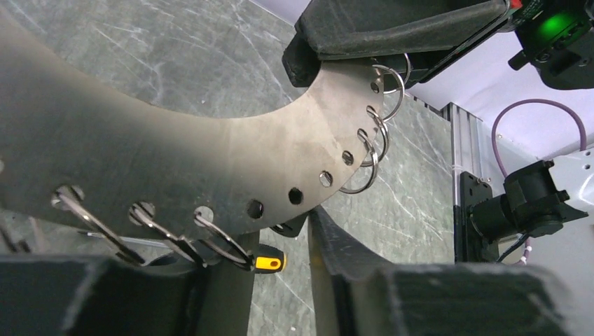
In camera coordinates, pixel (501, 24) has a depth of 126 millimetres.
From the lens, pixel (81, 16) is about 393 millimetres away.
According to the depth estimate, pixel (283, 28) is 556 millimetres from the camera.
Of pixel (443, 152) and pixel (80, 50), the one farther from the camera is pixel (443, 152).
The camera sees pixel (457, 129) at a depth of 632 millimetres.
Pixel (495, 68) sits 590 millimetres from the camera.
